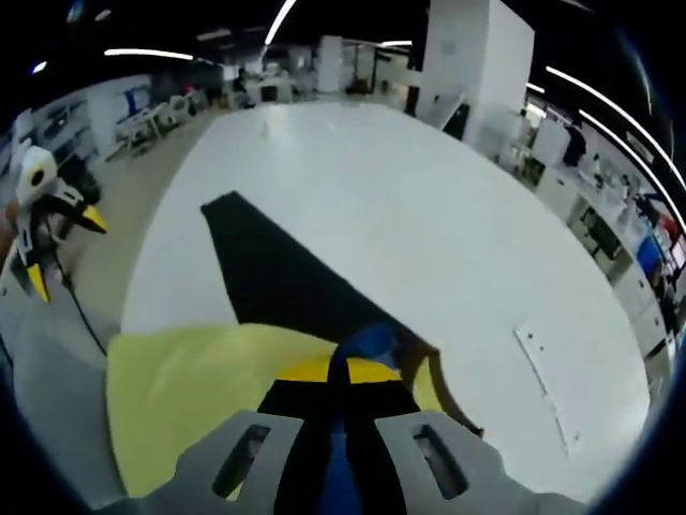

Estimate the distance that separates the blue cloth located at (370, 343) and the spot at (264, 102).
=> Just about 5930 mm.
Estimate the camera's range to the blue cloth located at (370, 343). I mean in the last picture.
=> 129 mm or so.
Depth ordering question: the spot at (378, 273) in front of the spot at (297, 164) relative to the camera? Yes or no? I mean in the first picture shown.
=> yes
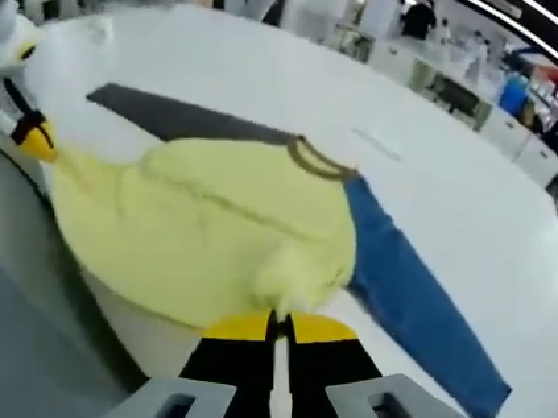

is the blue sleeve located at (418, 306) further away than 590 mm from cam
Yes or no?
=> no
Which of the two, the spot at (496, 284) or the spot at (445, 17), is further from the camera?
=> I'd go with the spot at (445, 17).
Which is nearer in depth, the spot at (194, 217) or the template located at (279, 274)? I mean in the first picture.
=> The closer one is the template located at (279, 274).
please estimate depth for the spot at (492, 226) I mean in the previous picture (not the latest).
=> It's 422 mm away.
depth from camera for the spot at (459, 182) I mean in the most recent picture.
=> I'd say 560 mm.
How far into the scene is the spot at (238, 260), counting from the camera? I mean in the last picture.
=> Estimated at 307 mm.
